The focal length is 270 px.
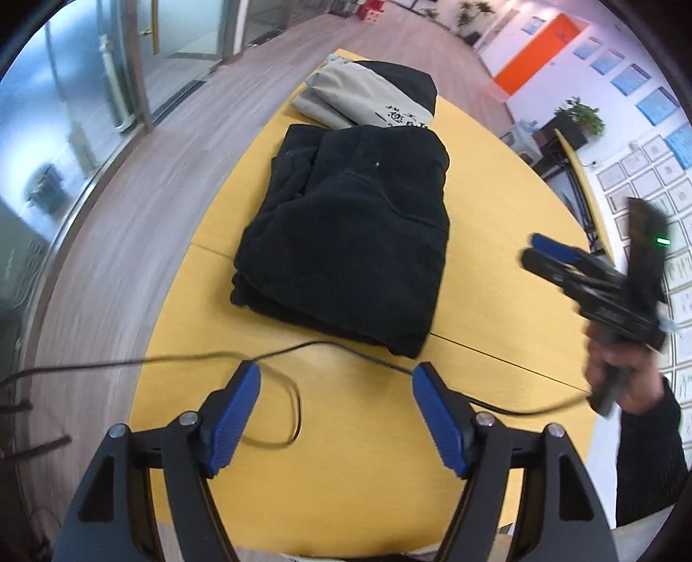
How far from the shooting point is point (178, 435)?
0.062m

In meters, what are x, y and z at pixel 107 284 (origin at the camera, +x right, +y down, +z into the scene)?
(-0.844, -0.040, 0.713)

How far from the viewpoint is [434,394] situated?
8.9 centimetres

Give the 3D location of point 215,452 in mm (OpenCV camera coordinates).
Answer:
(-37, 47, 64)

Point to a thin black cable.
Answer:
(298, 414)

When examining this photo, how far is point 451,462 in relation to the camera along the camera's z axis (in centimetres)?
6.8

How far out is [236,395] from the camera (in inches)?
3.44

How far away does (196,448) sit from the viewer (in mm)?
63

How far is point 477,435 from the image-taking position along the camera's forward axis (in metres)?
0.068

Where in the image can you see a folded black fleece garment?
[346,233]

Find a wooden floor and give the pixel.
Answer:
(129, 216)

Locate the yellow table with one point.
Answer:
(497, 225)

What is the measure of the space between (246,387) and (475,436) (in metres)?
0.085

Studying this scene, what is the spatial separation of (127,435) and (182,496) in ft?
0.120

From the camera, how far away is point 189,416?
0.071 meters

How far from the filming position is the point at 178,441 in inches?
2.36
